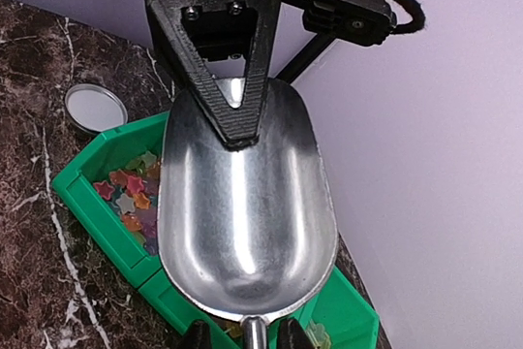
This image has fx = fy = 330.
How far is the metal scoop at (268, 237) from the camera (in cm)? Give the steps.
Actual span ≈ 6.9 cm
Opposite edges: (160, 252), (336, 229)
Span in the image = √((336 − 160)² + (252 − 229)²) = 177 px
Distance = focal length × actual span ÷ span in the image = 330 × 6.9 ÷ 177 = 12.9 cm
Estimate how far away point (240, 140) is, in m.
0.14
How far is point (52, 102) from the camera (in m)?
0.35
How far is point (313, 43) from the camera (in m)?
0.77
